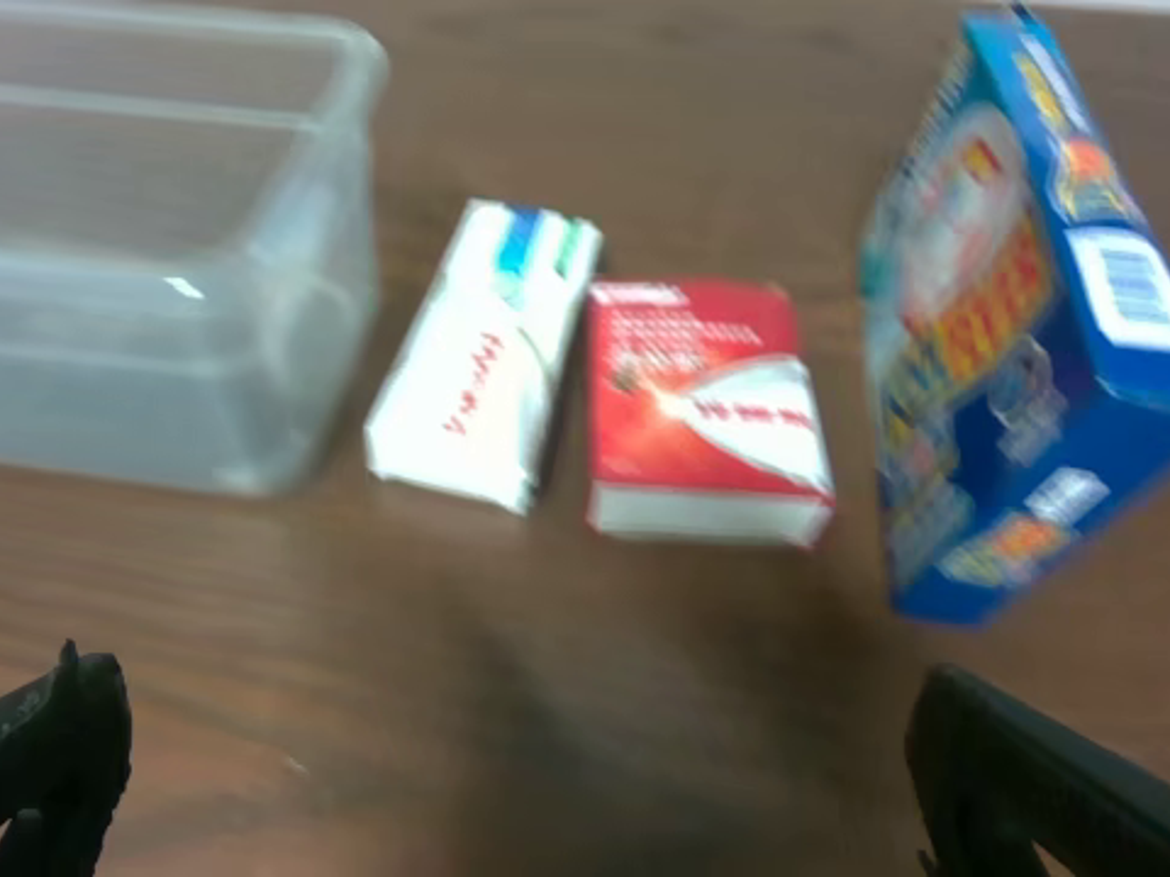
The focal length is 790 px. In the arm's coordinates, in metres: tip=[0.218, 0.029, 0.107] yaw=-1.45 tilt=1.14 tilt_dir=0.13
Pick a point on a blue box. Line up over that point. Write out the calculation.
Blue box: pixel (1051, 386)
Spot straight below the gripper: below the picture
Error right in the picture ~ 0.119 m
Error up in the picture ~ 0.088 m
Picture right, in the arm's axes = (cos(yaw), sin(yaw)) = (cos(-1.45), sin(-1.45)) = (0.121, -0.993)
Picture up, in the arm's axes = (-sin(yaw), cos(yaw)) = (0.993, 0.121)
Move = error right * picture right + error up * picture up = 0.119 * (0.121, -0.993) + 0.088 * (0.993, 0.121) = (0.102, -0.108) m
Target = tip + move = (0.218, 0.029) + (0.102, -0.108) = (0.320, -0.079) m
Length of the move = sqrt(0.102**2 + (-0.108)**2) = 0.149 m
Already lined up (within 0.02 m)? 0.149 >= 0.02, so no
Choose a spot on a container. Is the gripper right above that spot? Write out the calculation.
Container: pixel (62, 266)
Spot straight below the gripper: below the picture
Error right in the picture ~ -0.110 m
Error up in the picture ~ 0.116 m
Picture right, in the arm's axes = (cos(yaw), sin(yaw)) = (cos(-1.45), sin(-1.45)) = (0.121, -0.993)
Picture up, in the arm's axes = (-sin(yaw), cos(yaw)) = (0.993, 0.121)
Move = error right * picture right + error up * picture up = -0.110 * (0.121, -0.993) + 0.116 * (0.993, 0.121) = (0.102, 0.123) m
Target = tip + move = (0.218, 0.029) + (0.102, 0.123) = (0.320, 0.152) m
Length of the move = sqrt(0.102**2 + 0.123**2) = 0.160 m
Lined up (within 0.02 m)? 0.160 >= 0.02, so no
